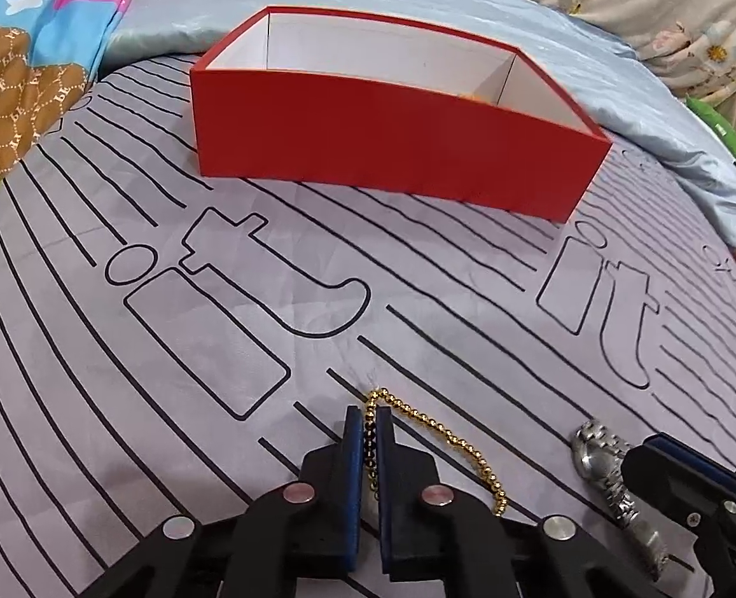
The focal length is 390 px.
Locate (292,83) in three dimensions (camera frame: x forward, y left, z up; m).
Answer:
(0.158, 0.034, 0.099)

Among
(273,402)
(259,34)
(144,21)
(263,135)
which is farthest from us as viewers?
(144,21)

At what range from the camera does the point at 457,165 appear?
7.76 inches

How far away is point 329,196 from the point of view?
0.202 meters

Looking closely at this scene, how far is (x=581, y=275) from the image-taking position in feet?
0.657

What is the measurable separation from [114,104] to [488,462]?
1.168 ft

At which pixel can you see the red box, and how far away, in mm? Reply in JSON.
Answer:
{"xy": [388, 157], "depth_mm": 194}

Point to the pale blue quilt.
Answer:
(655, 112)

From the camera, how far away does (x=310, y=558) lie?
2.51 inches

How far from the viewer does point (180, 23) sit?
0.955 feet

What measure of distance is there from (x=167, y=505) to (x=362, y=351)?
0.092m

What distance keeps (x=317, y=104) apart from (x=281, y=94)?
1.8 cm

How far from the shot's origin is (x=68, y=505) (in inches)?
3.64

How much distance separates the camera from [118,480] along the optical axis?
0.340 ft

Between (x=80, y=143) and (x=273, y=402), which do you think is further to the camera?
(x=80, y=143)

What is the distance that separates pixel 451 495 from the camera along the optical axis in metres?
0.075

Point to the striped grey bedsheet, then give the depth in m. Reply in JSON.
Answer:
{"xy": [114, 411], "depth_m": 0.117}

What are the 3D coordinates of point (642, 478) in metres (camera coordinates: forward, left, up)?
(0.105, -0.100, -0.064)

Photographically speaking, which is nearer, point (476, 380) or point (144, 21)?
point (476, 380)

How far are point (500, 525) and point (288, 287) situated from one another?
4.89 inches
